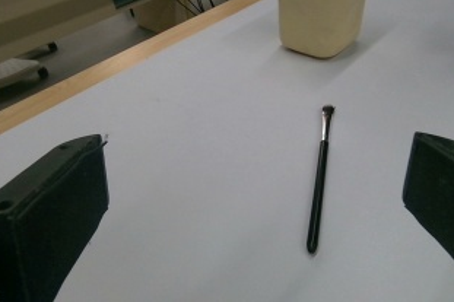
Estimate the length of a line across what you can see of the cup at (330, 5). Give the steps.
Actual size ≈ 9.7 cm
Edge pixels: (279, 5), (364, 5)
Size in the image = 364 − 279 = 85 px
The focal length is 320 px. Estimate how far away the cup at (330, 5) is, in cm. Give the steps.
Depth = focal length × actual size / size in the image = 320 × 9.7 / 85 = 36.5 cm
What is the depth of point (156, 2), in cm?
180.5
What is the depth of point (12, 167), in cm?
31.0
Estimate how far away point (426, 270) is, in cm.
18.8
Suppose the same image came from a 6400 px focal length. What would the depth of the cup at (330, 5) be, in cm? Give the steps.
Depth = focal length × actual size / size in the image = 6400 × 9.7 / 85 = 730.4 cm
